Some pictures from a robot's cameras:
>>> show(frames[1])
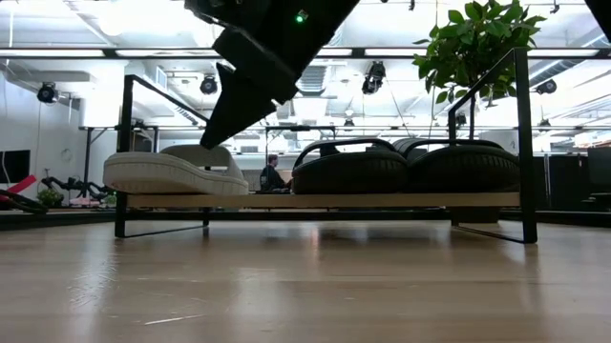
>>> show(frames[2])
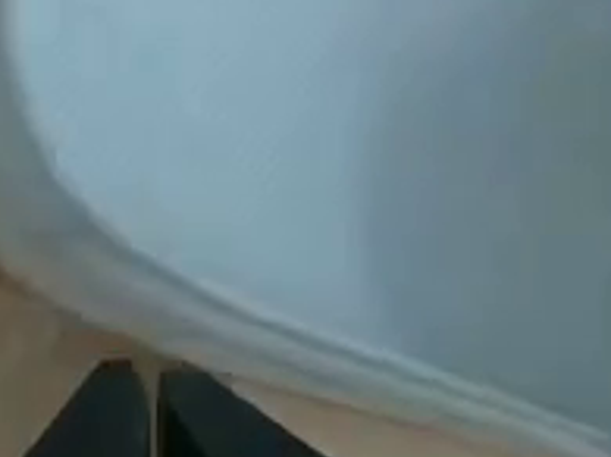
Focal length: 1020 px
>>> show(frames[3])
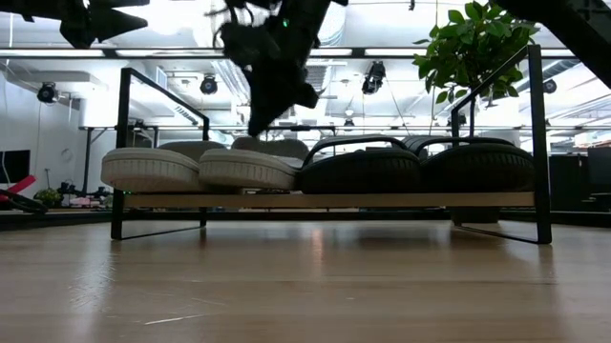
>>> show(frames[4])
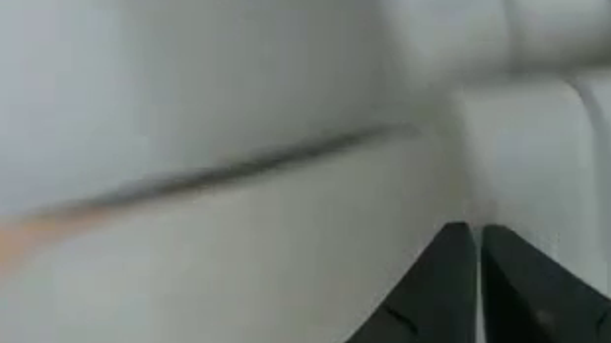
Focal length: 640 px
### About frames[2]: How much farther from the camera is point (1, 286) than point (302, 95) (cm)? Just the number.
3.2

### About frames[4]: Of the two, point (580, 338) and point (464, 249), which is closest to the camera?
point (580, 338)

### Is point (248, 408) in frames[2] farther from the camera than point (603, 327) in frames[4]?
yes

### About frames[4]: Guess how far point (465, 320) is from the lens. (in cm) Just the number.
7.1

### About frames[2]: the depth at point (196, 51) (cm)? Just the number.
15.4

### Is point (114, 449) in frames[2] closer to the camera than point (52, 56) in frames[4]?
yes

